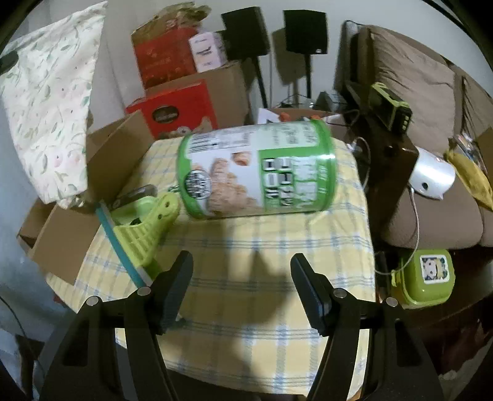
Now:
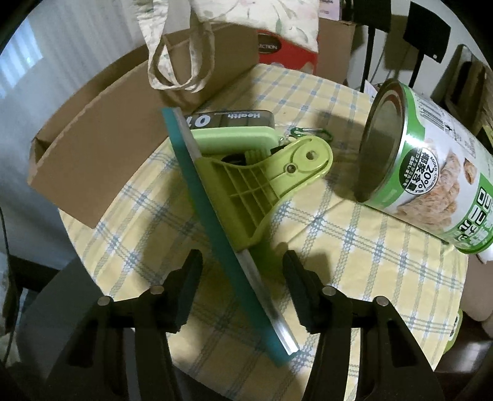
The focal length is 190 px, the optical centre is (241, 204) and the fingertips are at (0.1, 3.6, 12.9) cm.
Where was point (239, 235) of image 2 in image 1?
[136, 259]
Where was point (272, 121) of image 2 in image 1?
[155, 190]
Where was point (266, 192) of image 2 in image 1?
[149, 235]
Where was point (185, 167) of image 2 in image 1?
[109, 235]
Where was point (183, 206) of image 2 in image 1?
[115, 256]
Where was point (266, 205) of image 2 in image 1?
[149, 242]
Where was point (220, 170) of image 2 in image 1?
[123, 231]
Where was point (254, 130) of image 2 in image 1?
[141, 201]
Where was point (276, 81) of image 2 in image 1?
[164, 154]
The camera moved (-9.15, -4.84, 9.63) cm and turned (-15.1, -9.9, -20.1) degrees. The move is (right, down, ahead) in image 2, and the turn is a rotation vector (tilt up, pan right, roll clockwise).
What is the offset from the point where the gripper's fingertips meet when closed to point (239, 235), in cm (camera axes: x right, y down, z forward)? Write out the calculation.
In image 1: (136, 259)
Lens distortion: too large to triangulate
Estimated depth ≈ 11.7 cm
Right of the camera = (x − centre x) × depth / focal length = (239 − 241) × 11.7 / 190 = -0.1 cm
Down from the camera = (y − centre y) × depth / focal length = (235 − 204) × 11.7 / 190 = 1.9 cm
From the fingertips = (right, down, depth) − fingertips = (-0.1, 1.9, 11.7) − (0.1, 3.6, 12.9) = (-0.2, -1.7, -1.2) cm
Would closing now pinch that exact spot? no
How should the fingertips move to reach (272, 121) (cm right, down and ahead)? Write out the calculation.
In image 1: (155, 190)
Lens distortion: too large to triangulate
Estimated depth ≈ 16.8 cm
Right of the camera ≈ 3.0 cm
Down from the camera ≈ -8.0 cm
From the fingertips = (right, down, depth) − fingertips = (3.0, -8.0, 16.8) − (0.1, 3.6, 12.9) = (2.9, -11.6, 3.9) cm
Would closing now pinch that exact spot? no
